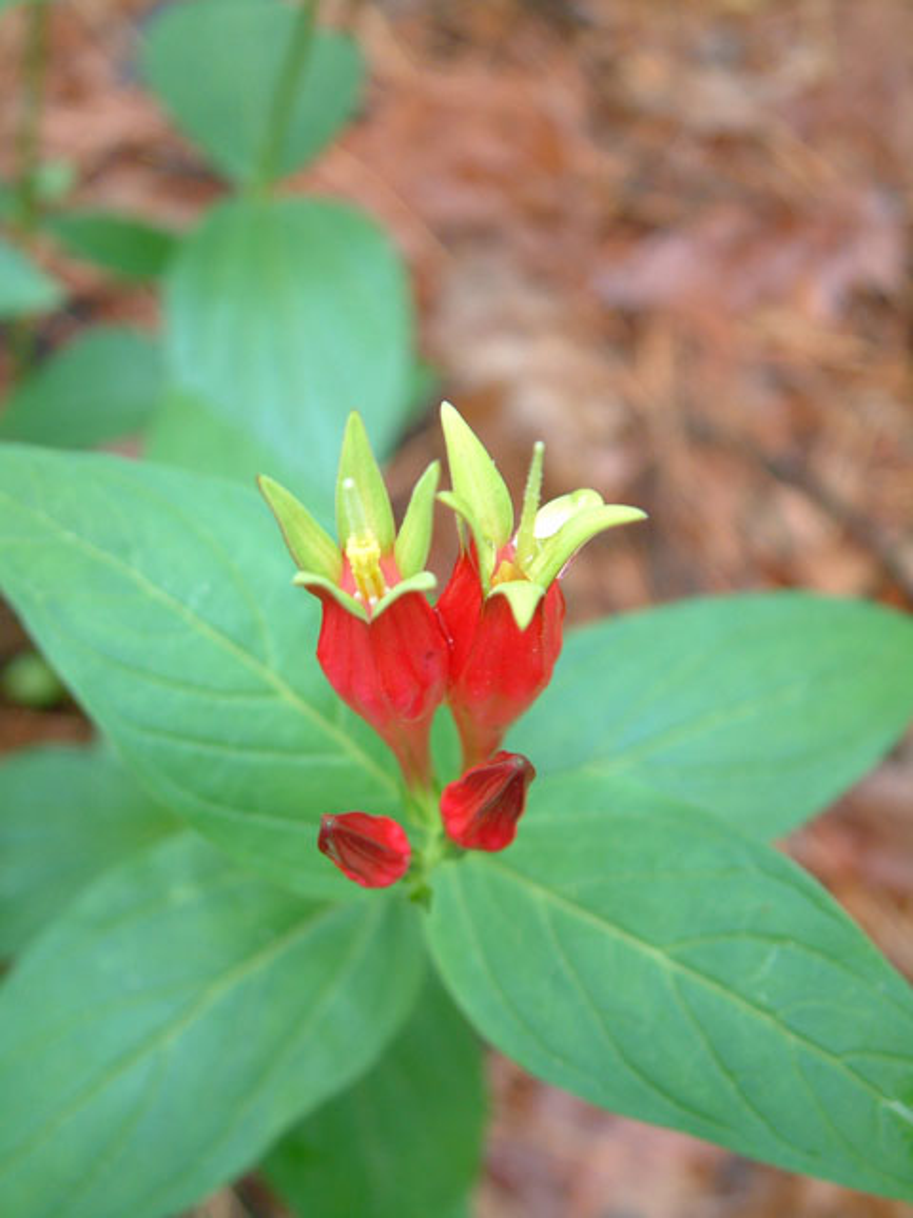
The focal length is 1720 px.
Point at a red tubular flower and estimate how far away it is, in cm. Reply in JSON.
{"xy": [375, 602], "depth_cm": 17.6}
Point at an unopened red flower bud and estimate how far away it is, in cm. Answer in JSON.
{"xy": [487, 802], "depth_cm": 17.6}
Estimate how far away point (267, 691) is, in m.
0.197
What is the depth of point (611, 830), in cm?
19.1
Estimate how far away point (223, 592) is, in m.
0.198
